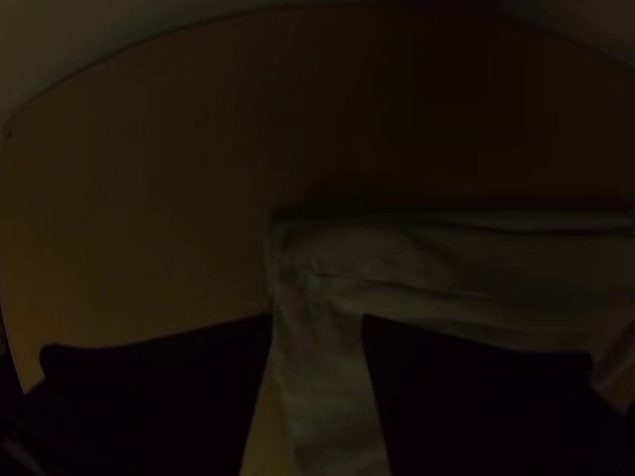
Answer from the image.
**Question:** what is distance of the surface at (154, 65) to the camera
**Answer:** 0.198 m.

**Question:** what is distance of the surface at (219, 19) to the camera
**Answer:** 0.204 m.

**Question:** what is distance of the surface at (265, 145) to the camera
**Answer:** 0.196 m.

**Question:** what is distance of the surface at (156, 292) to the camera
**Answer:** 0.186 m.

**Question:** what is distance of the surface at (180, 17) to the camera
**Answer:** 0.195 m.

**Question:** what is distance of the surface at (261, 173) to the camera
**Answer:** 0.194 m.

